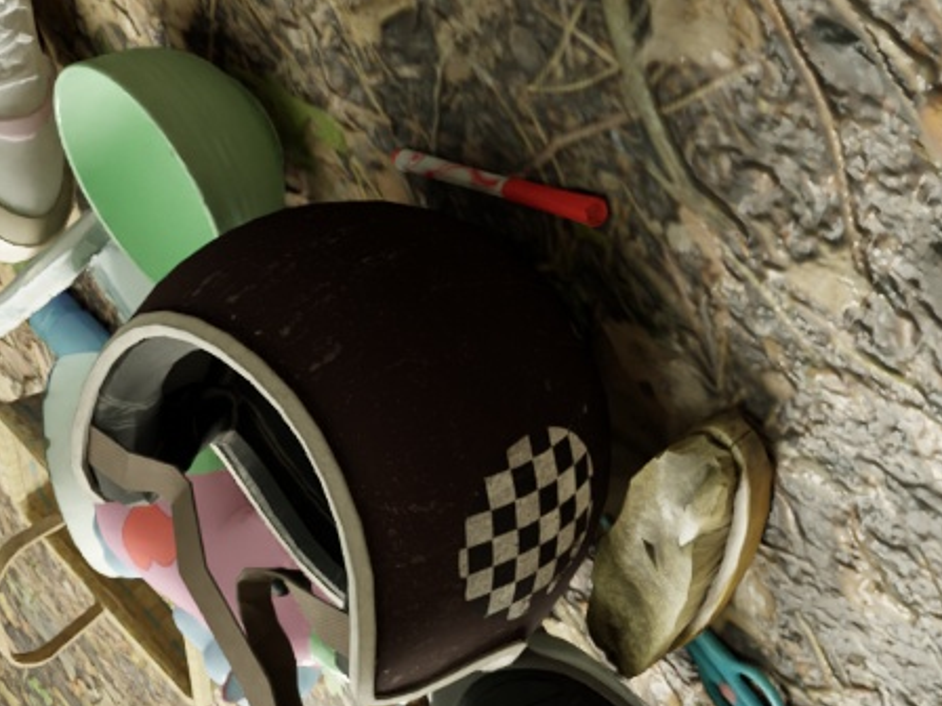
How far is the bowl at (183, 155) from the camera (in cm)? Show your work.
Opposite edges: (70, 65), (187, 258)
True size: about 12.1 cm
Size in pixels = sqrt((187 - 70)^2 + (258 - 65)^2) = 226 px
Focal length: about 1930 px
Distance from the camera = focal length * true size / size in pixels = 1930 * 12.1 / 226 = 103.3 cm
